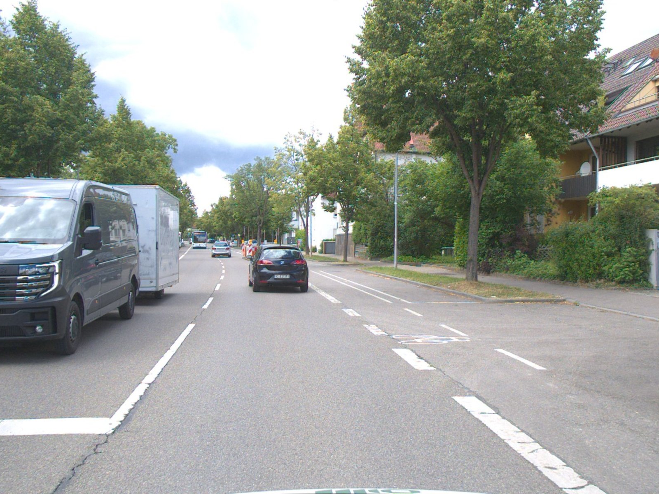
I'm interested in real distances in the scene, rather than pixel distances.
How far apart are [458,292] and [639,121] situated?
604 inches

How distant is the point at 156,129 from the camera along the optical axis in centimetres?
7743

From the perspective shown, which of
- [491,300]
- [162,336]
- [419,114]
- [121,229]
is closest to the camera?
[162,336]

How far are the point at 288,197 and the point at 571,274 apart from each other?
44996 millimetres

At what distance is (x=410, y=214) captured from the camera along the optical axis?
124ft

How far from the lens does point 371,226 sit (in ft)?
173

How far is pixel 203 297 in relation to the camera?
62.8ft

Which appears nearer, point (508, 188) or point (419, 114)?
point (419, 114)

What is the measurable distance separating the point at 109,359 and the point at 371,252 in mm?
43917

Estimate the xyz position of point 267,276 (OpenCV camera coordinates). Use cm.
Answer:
(-183, 82, 1976)

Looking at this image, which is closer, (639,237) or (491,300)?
(491,300)

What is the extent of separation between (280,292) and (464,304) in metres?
6.25

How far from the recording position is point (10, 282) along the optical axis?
342 inches

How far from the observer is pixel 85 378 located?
767 centimetres

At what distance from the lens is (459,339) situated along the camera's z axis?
10872mm

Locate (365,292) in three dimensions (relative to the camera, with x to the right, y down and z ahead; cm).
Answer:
(115, 138, 2140)

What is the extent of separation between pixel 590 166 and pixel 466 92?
18.3 meters

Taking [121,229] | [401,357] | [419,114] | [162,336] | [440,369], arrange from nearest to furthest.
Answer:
[440,369] → [401,357] → [162,336] → [121,229] → [419,114]

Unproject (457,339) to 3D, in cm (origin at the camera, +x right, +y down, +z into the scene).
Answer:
(209, 144, 1085)

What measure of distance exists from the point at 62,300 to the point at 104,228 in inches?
86.4

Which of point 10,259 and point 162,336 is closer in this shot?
point 10,259

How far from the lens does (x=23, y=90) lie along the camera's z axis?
29773mm

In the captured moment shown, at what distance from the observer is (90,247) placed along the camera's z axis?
9.75 m
